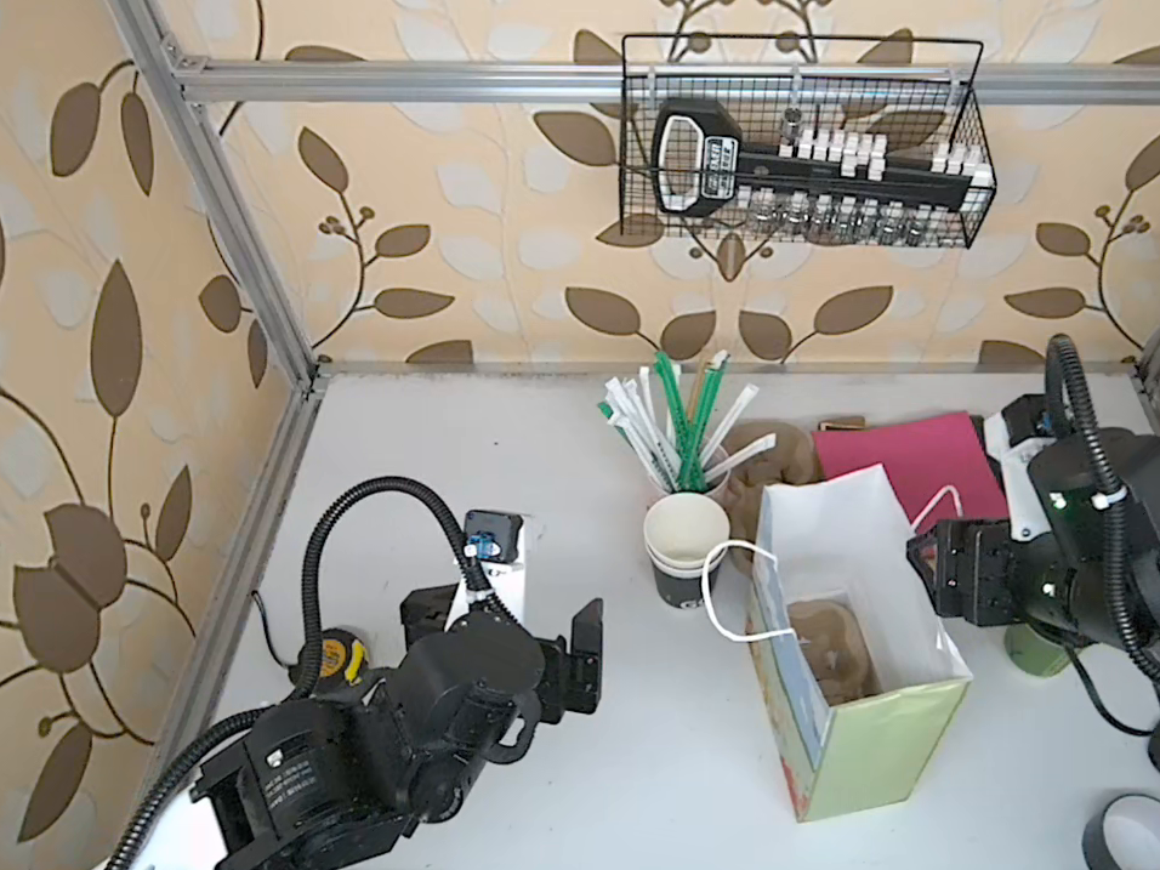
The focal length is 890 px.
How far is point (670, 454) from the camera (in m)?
0.991
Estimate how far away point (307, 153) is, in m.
1.017
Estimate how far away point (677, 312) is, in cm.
118.9
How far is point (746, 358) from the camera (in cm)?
124.9
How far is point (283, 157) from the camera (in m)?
1.019
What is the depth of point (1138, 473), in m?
0.437
